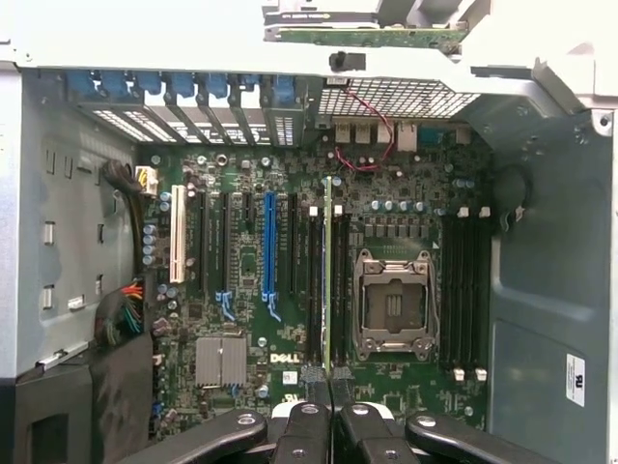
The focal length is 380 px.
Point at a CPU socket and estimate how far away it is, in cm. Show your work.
Position in the image: (393, 314)
Endpoints: (394, 351), (396, 261)
Apparent size = sqrt((396 - 394)^2 + (351 - 261)^2) = 90 px
True size: about 8.4 cm
Distance = focal length * true size / apparent size = 380 * 8.4 / 90 = 35.5 cm
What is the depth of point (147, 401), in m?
0.31
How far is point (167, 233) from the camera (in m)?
0.35
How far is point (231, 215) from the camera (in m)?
0.35
